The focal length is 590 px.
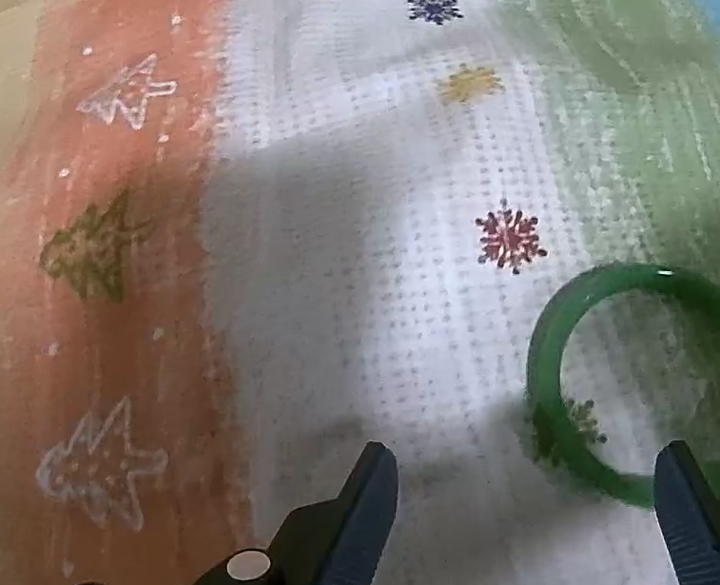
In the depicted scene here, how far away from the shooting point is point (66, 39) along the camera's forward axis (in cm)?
23.0

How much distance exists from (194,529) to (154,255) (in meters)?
0.082

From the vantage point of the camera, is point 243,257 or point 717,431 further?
point 243,257

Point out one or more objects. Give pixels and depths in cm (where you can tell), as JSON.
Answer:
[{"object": "striped cloth", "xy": [343, 141], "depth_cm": 19.1}, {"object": "green bangle", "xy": [545, 355]}]

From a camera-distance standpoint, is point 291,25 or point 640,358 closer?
point 640,358

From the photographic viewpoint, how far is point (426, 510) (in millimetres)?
140

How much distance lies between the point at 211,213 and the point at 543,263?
0.105 m

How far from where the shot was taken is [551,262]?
16.8 centimetres

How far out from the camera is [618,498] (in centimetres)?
13.6

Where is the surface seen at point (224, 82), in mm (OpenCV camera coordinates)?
(-54, -77, 208)

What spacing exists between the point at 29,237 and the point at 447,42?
17.1cm

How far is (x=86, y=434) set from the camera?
0.155 m

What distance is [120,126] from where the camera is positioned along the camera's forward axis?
0.202 m

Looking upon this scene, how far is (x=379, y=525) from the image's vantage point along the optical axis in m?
0.108

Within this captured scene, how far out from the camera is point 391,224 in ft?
0.577

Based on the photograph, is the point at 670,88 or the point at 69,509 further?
the point at 670,88

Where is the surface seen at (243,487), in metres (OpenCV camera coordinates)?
(-0.033, 0.050, 0.146)

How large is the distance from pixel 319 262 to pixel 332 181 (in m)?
0.029
